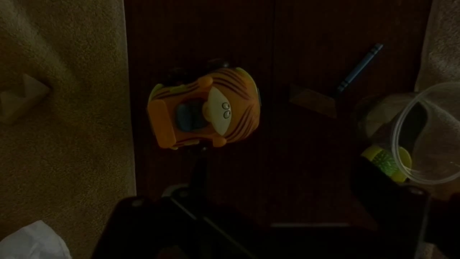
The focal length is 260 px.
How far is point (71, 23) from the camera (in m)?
0.273
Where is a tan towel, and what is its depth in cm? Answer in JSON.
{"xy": [67, 157], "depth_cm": 30.3}
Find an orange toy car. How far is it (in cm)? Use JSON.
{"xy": [205, 110], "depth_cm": 26.1}
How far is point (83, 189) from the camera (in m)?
0.310
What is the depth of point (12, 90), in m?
0.269
